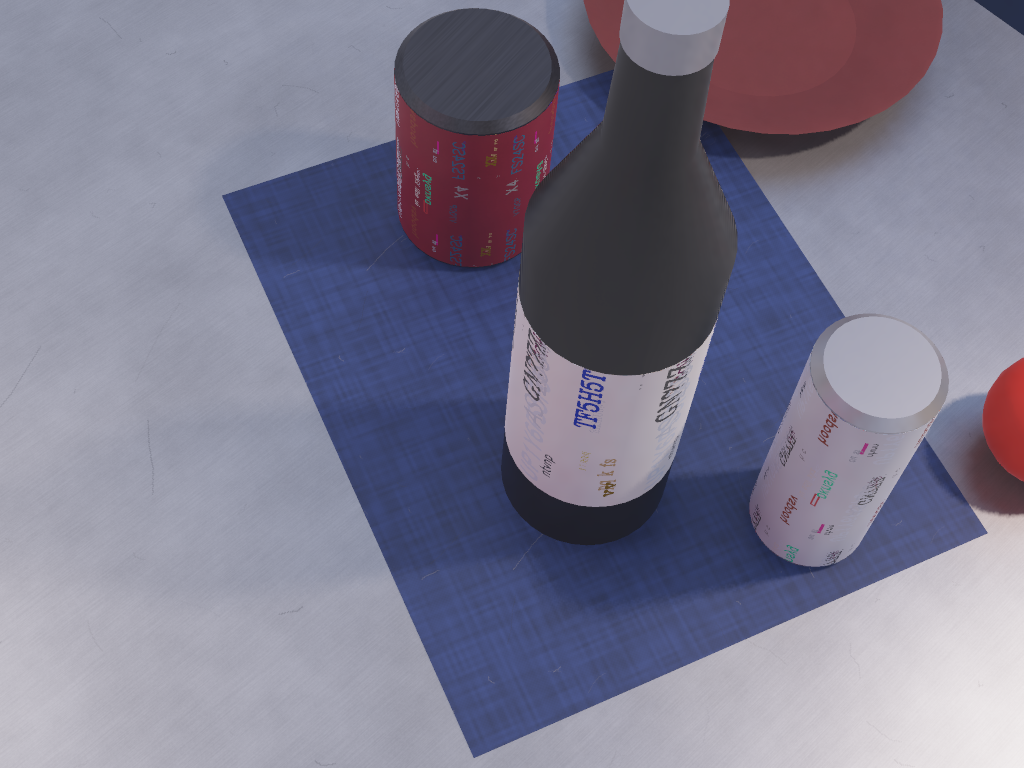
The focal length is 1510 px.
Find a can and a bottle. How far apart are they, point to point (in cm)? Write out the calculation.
Can: pixel (472, 132), depth ≈ 65.4 cm
Bottle: pixel (620, 289), depth ≈ 50.7 cm
Gap across the image ≈ 9.4 cm
Depth gap = 65.4 - 50.7 = 14.7 cm
Straight-line distance = √(gap across the image² + depth gap²) = √(9.4² + 14.7²) = 17.4 cm
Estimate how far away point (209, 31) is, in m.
0.816
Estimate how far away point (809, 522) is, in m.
0.635
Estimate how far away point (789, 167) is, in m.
0.789
